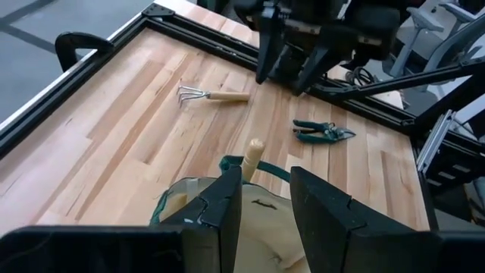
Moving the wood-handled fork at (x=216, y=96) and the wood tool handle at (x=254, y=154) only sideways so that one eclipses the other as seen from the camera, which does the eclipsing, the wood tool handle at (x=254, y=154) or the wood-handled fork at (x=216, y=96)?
the wood tool handle
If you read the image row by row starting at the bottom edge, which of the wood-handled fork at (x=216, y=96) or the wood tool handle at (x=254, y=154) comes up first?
the wood tool handle
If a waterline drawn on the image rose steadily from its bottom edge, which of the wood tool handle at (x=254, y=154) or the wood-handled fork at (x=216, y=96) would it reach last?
the wood-handled fork
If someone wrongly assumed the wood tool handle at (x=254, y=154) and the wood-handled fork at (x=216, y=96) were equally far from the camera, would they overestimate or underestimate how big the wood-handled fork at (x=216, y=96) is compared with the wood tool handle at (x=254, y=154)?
underestimate
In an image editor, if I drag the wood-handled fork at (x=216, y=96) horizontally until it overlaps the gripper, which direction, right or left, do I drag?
right
